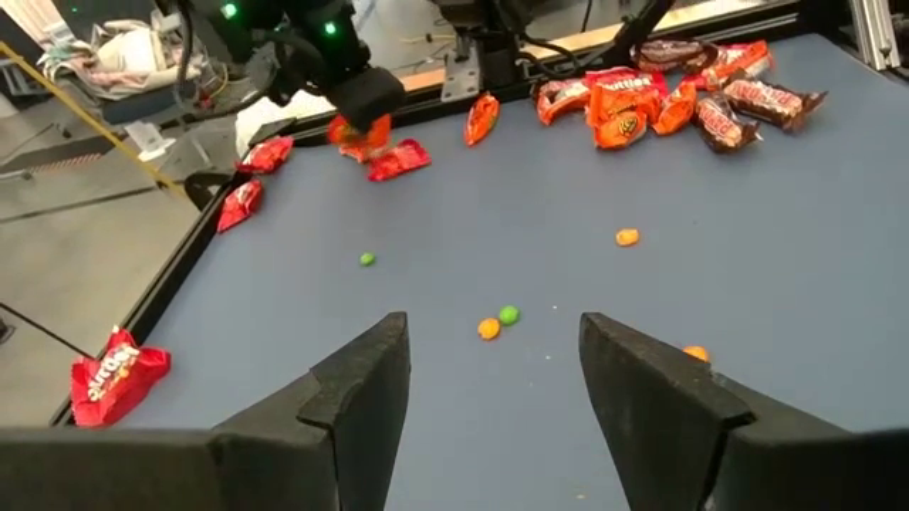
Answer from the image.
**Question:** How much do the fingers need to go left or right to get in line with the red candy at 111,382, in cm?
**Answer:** Left by 29.2 centimeters

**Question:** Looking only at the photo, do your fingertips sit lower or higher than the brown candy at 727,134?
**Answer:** Lower

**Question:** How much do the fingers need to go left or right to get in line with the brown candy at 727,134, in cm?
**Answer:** Right by 22.3 centimeters

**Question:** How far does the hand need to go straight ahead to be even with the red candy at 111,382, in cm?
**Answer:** 21.5 centimeters

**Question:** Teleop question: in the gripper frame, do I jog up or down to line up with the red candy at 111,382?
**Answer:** Down

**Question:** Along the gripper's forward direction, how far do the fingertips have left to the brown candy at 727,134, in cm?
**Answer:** 31.4 centimeters

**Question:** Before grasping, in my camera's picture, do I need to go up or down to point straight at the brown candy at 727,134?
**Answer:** Up

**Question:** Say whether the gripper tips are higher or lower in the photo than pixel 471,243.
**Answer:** Lower

